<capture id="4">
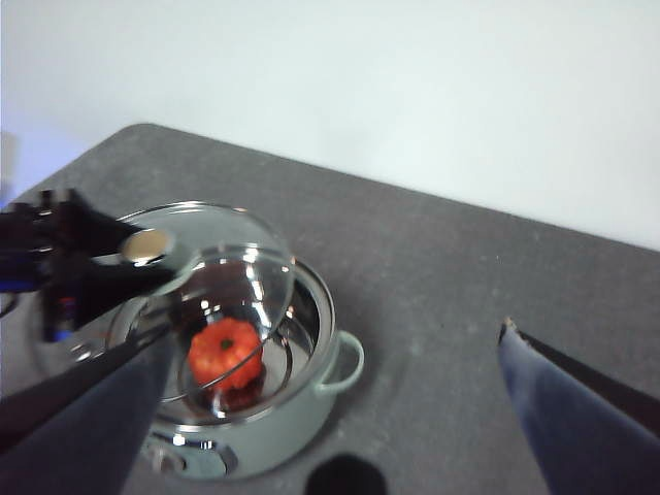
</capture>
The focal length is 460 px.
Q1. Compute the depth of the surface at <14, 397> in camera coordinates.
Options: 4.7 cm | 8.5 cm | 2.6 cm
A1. 8.5 cm

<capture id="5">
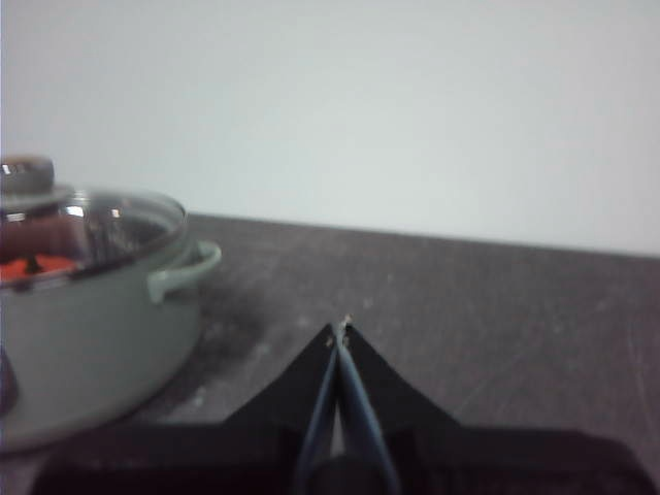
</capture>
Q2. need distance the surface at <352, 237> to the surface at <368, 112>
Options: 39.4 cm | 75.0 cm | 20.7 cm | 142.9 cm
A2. 20.7 cm

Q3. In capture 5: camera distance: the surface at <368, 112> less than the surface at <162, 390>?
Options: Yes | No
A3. No

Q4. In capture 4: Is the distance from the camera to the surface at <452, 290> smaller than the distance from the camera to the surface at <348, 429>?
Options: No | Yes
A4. No

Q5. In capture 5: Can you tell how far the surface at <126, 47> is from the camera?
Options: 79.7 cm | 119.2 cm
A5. 79.7 cm

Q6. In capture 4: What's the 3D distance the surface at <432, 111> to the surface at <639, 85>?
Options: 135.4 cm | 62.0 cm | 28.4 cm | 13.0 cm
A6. 28.4 cm

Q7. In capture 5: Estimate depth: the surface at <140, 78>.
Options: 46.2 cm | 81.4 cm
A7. 81.4 cm

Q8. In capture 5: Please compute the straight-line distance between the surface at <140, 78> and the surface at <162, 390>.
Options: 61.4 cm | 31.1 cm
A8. 61.4 cm

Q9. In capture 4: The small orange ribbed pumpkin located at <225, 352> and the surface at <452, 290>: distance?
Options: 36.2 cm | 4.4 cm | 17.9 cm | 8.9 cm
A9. 36.2 cm

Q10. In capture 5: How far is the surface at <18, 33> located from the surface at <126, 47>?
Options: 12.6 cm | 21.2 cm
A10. 21.2 cm

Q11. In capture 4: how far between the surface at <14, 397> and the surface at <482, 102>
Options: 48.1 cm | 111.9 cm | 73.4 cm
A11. 73.4 cm

